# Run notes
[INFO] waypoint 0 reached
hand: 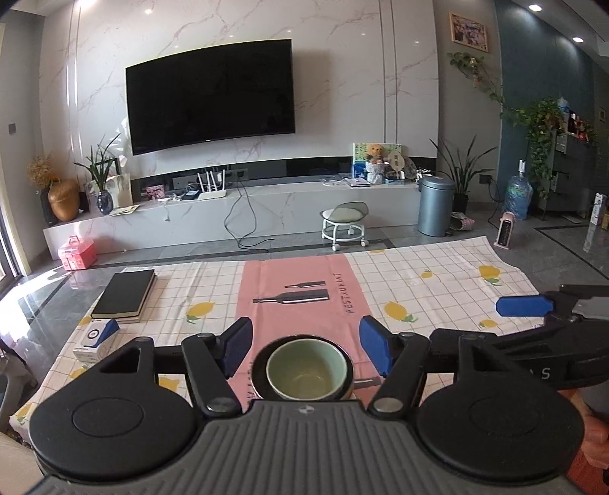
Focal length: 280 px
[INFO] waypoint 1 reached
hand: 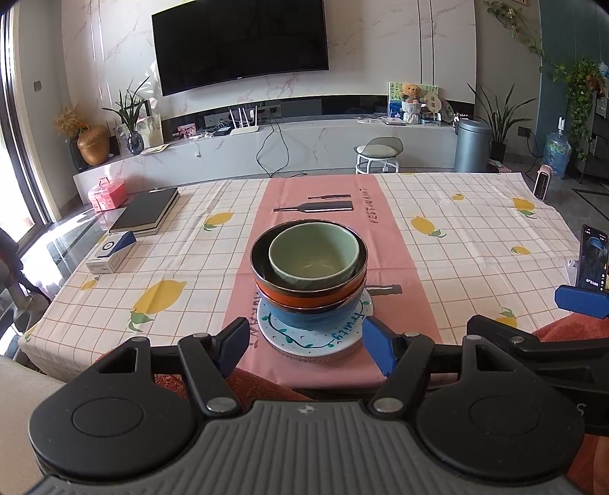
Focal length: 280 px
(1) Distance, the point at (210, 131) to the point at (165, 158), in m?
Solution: 0.40 m
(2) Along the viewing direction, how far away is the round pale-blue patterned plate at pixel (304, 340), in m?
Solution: 0.33 m
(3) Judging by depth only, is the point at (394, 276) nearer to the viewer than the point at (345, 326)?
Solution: No
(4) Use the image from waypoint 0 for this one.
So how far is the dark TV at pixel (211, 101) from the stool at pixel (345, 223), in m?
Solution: 1.23 m
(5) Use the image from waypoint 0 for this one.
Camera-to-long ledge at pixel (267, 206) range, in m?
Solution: 1.90 m
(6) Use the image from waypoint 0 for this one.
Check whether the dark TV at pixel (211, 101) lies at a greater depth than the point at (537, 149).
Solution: No
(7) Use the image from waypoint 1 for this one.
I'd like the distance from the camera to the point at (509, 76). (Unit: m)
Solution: 1.55 m
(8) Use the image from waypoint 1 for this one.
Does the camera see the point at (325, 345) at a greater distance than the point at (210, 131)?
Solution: No
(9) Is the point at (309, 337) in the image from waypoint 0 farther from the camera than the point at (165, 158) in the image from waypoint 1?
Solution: No
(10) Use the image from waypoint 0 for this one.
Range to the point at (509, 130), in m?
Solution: 2.02 m
